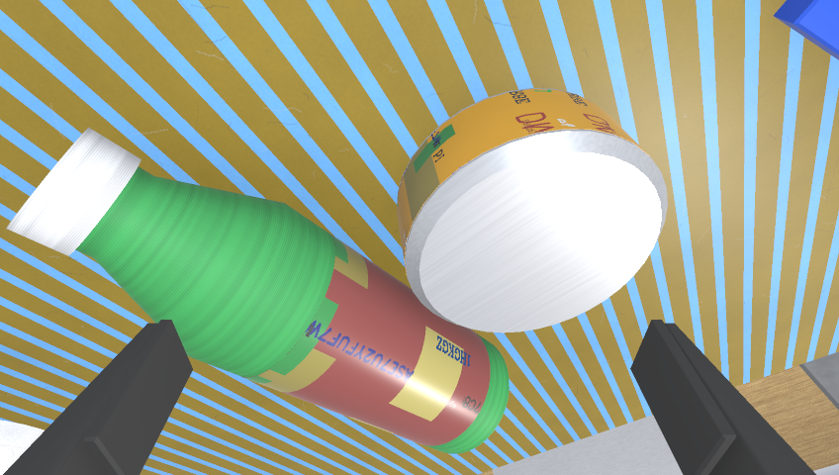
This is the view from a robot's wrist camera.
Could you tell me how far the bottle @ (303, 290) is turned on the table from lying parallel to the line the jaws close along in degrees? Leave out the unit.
49
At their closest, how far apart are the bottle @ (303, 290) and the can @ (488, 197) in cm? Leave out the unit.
0.4
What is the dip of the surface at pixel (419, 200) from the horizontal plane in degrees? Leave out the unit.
90
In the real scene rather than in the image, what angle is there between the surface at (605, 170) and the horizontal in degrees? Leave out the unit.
0
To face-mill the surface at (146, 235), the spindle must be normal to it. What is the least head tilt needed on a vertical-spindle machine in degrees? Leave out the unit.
43
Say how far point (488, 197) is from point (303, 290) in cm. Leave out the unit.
5.8
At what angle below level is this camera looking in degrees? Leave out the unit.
48
